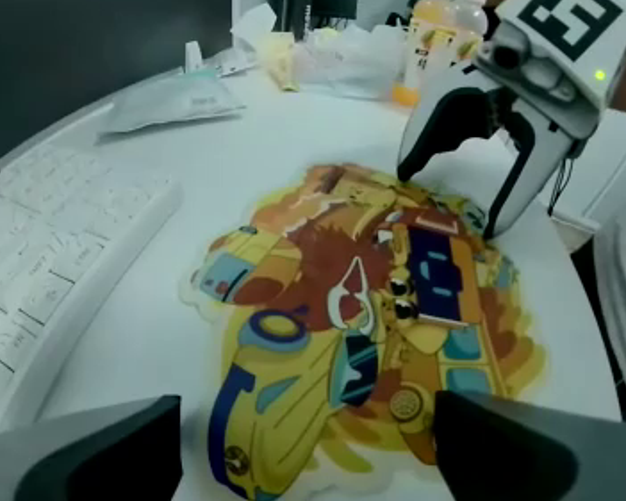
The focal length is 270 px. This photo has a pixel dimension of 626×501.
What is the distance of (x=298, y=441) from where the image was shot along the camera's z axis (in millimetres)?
92

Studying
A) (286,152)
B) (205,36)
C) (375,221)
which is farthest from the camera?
(205,36)

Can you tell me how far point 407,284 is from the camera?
0.151m

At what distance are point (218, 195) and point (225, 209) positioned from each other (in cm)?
1.9

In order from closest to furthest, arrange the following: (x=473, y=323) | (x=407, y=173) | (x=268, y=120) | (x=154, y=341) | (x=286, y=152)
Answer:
(x=154, y=341) < (x=473, y=323) < (x=407, y=173) < (x=286, y=152) < (x=268, y=120)

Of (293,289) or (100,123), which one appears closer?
(293,289)

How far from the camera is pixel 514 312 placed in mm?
145

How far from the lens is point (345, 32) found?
17.12 inches

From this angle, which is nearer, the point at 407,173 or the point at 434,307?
the point at 434,307

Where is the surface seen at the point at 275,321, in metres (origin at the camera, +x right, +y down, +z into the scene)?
(-0.018, 0.035, 0.127)

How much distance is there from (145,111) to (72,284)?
0.271m

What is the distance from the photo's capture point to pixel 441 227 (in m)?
0.193

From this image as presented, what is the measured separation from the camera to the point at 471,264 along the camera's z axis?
0.555 feet

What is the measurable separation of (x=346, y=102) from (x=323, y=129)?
0.412 feet

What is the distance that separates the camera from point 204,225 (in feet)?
0.552

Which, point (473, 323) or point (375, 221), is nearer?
point (473, 323)

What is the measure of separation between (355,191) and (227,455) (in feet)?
0.623

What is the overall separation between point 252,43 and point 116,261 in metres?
0.531

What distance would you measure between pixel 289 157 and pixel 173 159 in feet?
0.345

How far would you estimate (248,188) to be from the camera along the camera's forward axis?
7.89 inches

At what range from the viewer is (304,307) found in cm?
13.4

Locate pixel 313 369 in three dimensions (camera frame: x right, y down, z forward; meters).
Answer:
(0.000, 0.053, 0.113)

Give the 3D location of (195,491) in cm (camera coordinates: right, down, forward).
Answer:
(-4.5, 8.9, 7.4)
